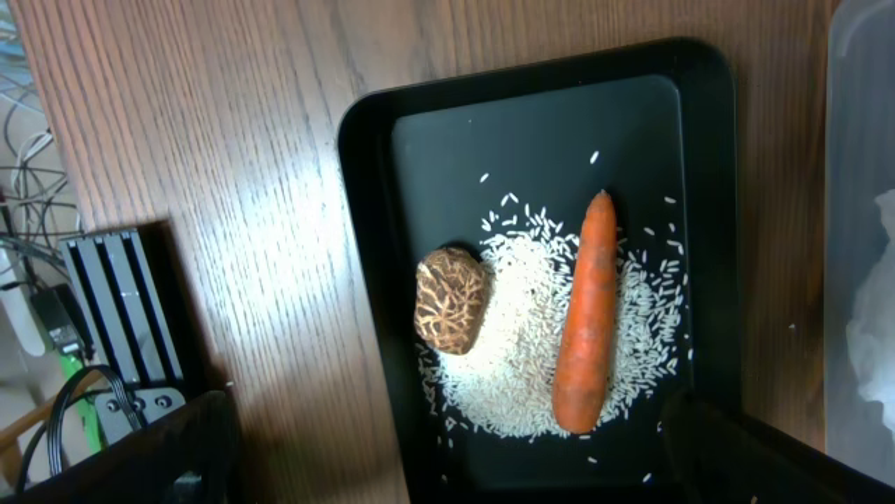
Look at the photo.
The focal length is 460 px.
What forward distance along the tool axis separates the fingertips from the black tray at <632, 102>?
Answer: 177 millimeters
How far are the fingers' ends from the carrot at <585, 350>?
Answer: 171 millimeters
Which way to the black tray from the tool tip, left or right?
Answer: Right
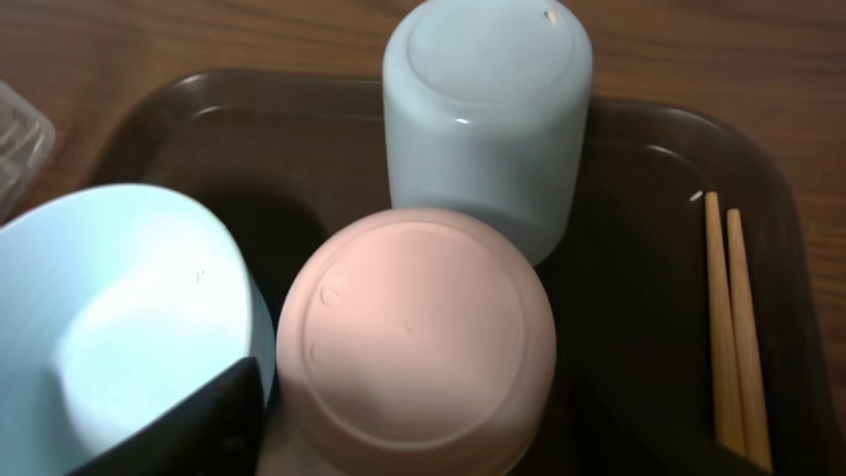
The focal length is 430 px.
What forward distance along the tool axis separates the fingertips from the black tray at <262, 140>?
Answer: 145 millimeters
How far are the fingers' ends from the pale pink cup?
Answer: 20 millimeters
Which way to the black tray at <262, 140> from the tool tip, left or right?
Answer: Left
